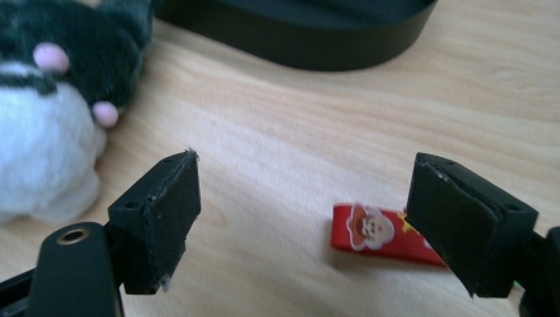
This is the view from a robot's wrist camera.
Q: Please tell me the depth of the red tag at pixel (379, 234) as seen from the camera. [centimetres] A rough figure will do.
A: 11 cm
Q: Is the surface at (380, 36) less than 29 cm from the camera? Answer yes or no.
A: Yes
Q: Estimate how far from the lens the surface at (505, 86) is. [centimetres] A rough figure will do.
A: 17 cm
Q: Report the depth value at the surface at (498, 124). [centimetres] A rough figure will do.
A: 15 cm
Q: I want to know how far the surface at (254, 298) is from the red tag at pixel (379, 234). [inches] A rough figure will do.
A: 2 in
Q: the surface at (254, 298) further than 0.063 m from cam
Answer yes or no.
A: Yes
